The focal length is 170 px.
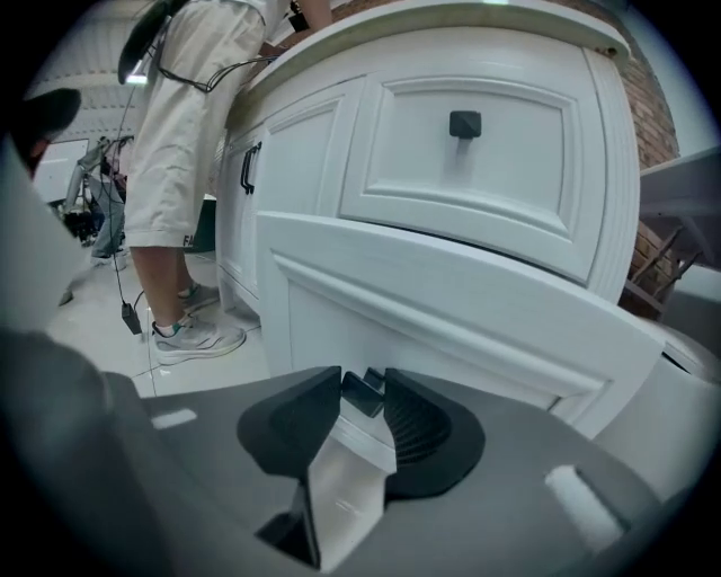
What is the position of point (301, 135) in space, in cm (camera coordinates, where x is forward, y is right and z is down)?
(22.2, -10.2, -25.2)

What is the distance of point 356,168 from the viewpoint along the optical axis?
7.30 inches

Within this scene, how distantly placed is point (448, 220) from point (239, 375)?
573 millimetres

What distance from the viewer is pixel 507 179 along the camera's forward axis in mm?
109

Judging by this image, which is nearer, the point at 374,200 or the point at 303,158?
the point at 374,200

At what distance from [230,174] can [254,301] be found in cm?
40.6

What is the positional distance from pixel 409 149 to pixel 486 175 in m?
0.08

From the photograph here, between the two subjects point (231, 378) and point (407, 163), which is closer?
point (407, 163)

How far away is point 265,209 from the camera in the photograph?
12.14 inches

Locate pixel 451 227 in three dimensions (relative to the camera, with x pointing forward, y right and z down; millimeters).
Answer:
(145, 84, -55)

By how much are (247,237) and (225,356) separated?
365mm

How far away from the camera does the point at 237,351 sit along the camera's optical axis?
0.44 metres

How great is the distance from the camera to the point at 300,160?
0.766 ft

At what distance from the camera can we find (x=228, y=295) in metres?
0.59

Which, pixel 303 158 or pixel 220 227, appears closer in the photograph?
pixel 303 158

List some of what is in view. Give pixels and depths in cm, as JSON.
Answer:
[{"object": "small dark knob", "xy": [364, 392], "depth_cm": 10.7}]

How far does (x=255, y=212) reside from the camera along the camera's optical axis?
1.081ft

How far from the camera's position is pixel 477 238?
5.29 inches
